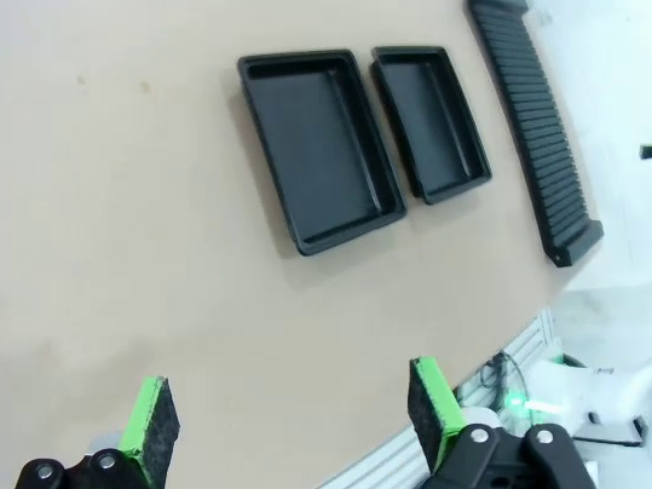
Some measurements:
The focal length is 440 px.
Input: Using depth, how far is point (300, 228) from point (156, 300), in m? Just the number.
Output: 0.149
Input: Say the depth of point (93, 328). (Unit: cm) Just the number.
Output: 29.9
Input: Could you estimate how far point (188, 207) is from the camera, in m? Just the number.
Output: 0.354
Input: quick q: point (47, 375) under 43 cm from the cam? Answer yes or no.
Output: Yes.
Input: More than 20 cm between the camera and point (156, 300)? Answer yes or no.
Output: Yes.
